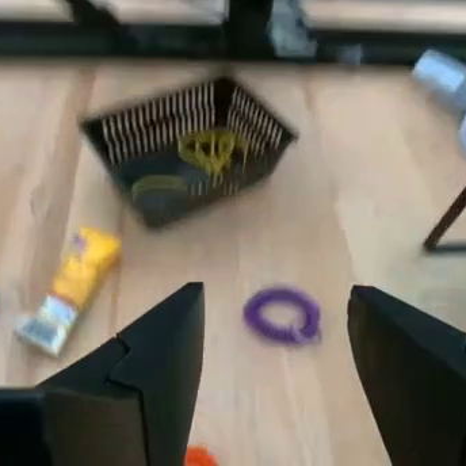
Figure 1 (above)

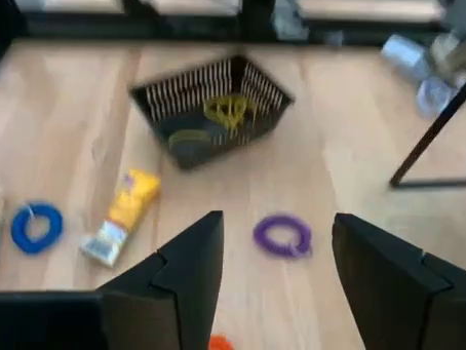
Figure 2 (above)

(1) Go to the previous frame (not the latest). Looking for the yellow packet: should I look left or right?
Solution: left
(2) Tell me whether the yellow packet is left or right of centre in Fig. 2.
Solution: left
